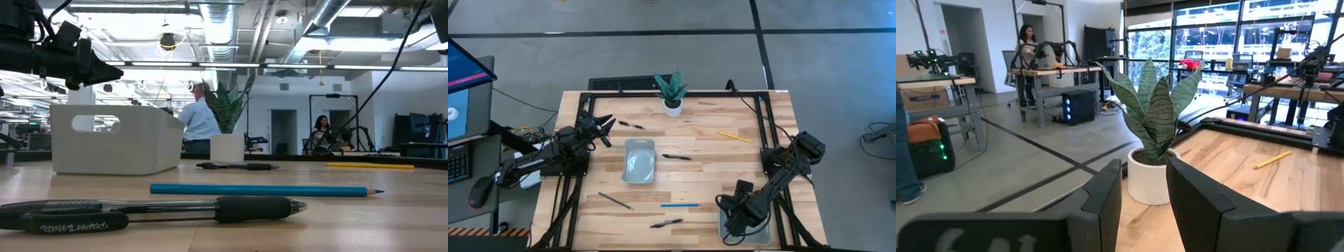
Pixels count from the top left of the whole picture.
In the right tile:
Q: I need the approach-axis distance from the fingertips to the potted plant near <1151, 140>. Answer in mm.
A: 249 mm or so.
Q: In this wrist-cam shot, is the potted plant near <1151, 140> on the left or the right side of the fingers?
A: My answer: right.
